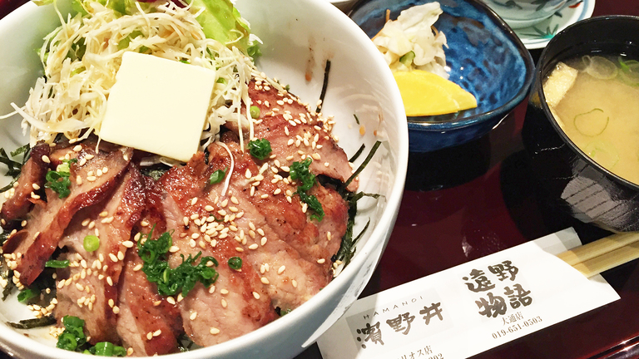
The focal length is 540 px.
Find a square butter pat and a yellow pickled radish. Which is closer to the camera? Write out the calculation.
Square butter pat: pixel (158, 105), depth: about 19.8 cm
Yellow pickled radish: pixel (431, 94), depth: about 30.0 cm
Depths: 19.8 < 30.0
Closer: square butter pat
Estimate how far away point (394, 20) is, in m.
0.34
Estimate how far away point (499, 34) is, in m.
0.31
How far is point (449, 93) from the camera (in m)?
0.30
